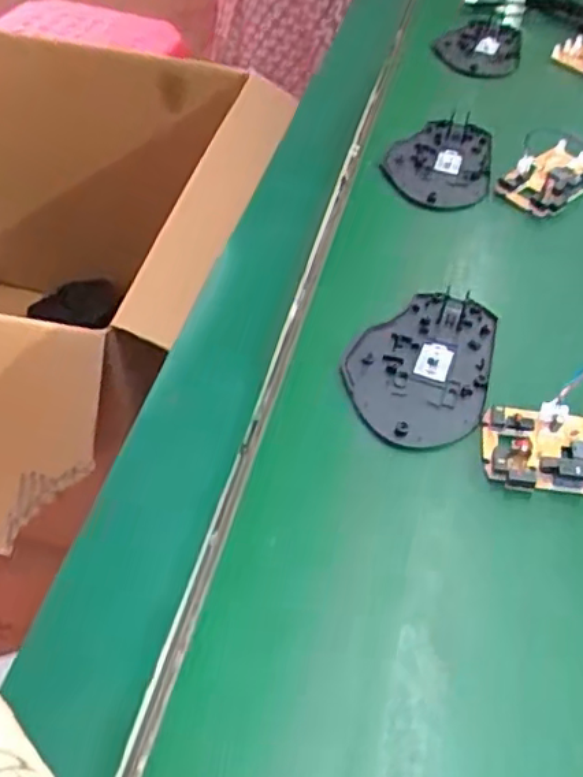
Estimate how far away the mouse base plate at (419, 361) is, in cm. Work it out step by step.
Edges: (422, 292), (422, 450)
Actual span: about 8.3 cm
Span in the image = 450 - 292 = 158 px
Focal length: about 760 px
Depth = focal length * actual span / span in the image = 760 * 8.3 / 158 = 39.9 cm
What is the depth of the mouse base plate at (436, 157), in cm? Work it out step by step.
Edges: (379, 165), (491, 164)
Actual span: about 7.8 cm
Span in the image = sqrt((491 - 379)^2 + (165 - 164)^2) = 112 px
Depth = focal length * actual span / span in the image = 760 * 7.8 / 112 = 52.9 cm
